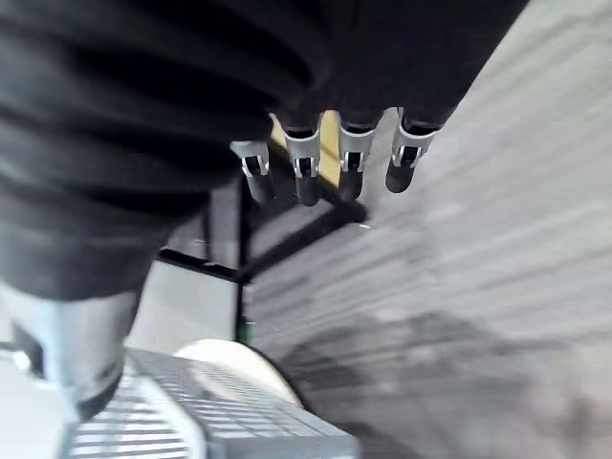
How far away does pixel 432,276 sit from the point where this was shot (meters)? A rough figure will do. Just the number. 0.61
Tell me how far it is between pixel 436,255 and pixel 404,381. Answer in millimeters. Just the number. 273
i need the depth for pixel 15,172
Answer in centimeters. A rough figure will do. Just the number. 8
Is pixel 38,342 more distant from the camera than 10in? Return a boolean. False
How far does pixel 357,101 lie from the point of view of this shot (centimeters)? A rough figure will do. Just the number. 8
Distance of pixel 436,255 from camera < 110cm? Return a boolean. True
